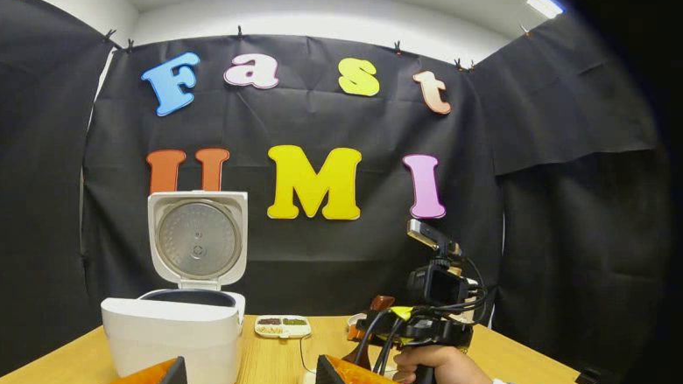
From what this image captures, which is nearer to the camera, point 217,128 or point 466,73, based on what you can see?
point 217,128

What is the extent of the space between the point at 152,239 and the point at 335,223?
2.077ft

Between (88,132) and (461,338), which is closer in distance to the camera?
(461,338)

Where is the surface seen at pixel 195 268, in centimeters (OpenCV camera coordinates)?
(-31.8, 18.7, 53.3)

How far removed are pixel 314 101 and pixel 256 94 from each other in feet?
0.744

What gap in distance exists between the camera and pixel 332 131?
3.436 feet

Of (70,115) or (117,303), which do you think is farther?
(70,115)

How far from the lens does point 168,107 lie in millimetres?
902

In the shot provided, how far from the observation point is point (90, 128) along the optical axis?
0.758 m

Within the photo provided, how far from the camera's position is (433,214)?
3.518 ft

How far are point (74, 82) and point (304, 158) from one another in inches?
38.33

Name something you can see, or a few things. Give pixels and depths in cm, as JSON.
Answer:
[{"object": "cooker", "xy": [177, 340], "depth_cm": 26.7}]

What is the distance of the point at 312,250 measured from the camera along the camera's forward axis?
0.962 m

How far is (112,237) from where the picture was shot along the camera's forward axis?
74.1 cm

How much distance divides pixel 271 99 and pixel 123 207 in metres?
0.726

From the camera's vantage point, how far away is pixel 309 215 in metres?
0.978

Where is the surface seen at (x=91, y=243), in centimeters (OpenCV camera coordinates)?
(-89.5, 17.8, 70.0)

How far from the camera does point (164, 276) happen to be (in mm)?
501
